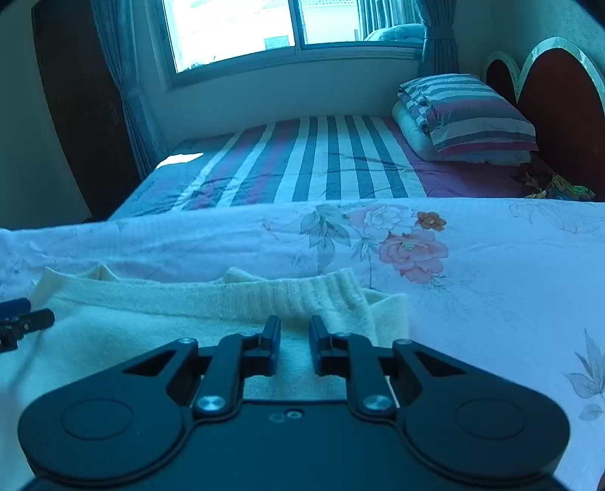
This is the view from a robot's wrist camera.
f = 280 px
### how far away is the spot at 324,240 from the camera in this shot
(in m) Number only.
0.243

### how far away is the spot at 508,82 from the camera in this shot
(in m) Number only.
0.933

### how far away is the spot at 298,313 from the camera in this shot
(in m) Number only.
0.171

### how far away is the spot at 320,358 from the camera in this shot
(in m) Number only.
0.097

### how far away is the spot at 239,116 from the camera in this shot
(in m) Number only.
1.568

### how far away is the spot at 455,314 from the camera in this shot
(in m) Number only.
0.167

